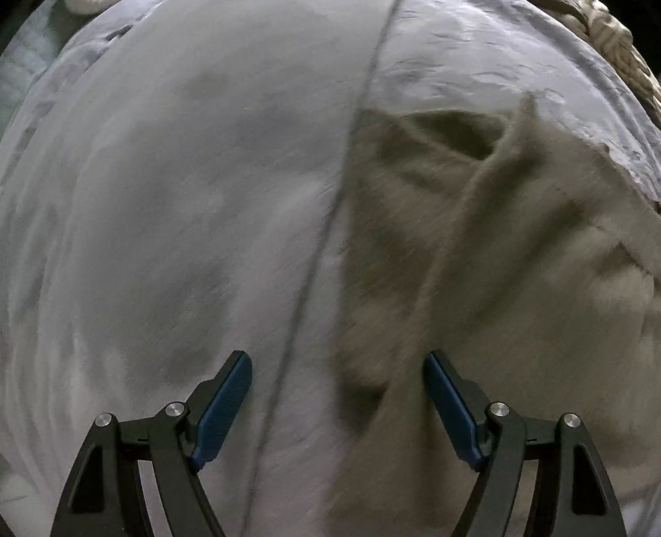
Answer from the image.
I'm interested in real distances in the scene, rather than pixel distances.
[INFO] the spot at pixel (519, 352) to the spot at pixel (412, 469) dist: 8.1 cm.
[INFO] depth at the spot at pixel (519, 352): 11.4 cm.
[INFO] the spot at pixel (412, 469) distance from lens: 10.1 cm.
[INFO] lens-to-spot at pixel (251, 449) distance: 11.5 cm.
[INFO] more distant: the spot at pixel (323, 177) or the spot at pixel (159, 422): The spot at pixel (323, 177).
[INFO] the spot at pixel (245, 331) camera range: 12.6 cm.
